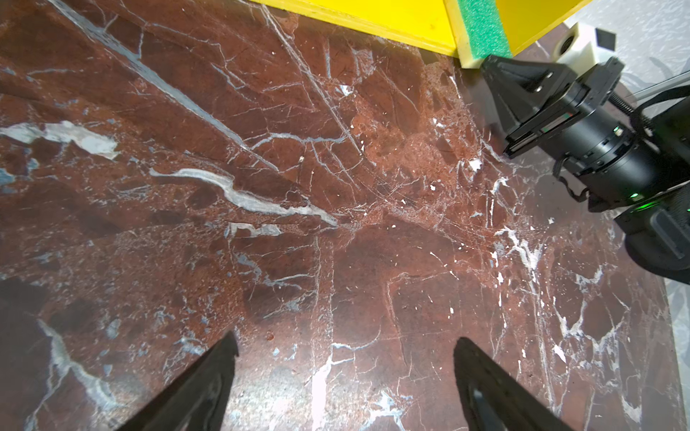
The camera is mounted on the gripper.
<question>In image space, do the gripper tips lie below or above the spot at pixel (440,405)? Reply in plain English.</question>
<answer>The gripper tips appear above the spot at pixel (440,405) in the picture.</answer>
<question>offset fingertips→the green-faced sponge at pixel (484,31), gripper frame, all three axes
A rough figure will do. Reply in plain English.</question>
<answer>17 cm to the right, 14 cm up and 27 cm forward, relative to the hand.</answer>
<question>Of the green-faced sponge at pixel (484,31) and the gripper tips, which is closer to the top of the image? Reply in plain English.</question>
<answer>The green-faced sponge at pixel (484,31) is nearer the top of the image than the gripper tips.</answer>
